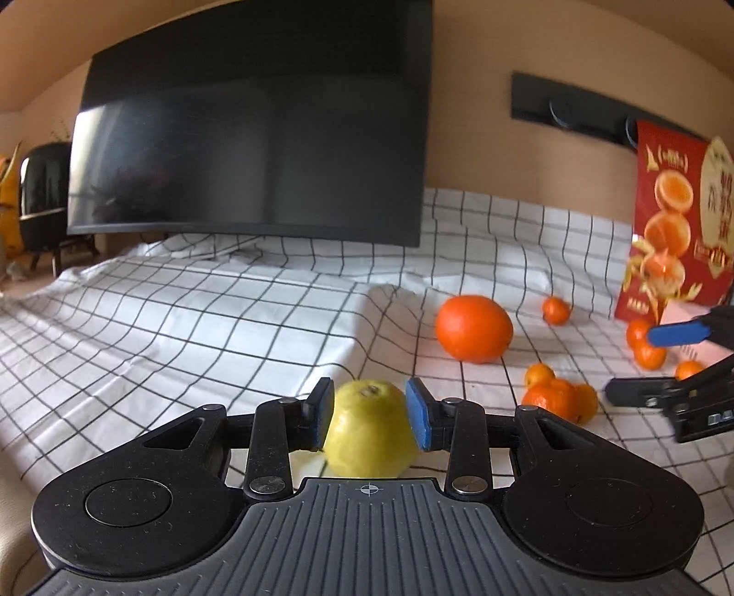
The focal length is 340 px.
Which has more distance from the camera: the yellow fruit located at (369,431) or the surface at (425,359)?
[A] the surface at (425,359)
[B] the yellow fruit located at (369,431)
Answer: A
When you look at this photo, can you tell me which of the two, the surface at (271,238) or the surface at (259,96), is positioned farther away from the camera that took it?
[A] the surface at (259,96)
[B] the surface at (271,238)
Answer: B
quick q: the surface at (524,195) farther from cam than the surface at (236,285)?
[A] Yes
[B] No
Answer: A
